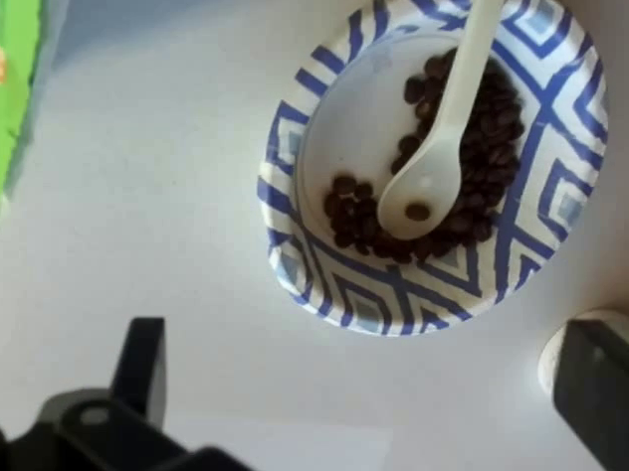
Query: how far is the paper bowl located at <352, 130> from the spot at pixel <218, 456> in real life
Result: About 0.235 metres.
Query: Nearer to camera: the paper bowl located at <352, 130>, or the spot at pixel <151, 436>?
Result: The nearer one is the spot at pixel <151, 436>.
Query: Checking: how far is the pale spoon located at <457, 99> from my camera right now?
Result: Maybe 0.294 metres.
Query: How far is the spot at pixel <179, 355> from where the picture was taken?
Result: Its depth is about 0.334 metres.
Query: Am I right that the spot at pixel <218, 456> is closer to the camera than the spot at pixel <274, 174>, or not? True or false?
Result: true
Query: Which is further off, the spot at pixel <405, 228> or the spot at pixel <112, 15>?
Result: That would be the spot at pixel <405, 228>.
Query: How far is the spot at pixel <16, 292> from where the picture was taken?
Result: Roughly 0.292 metres.
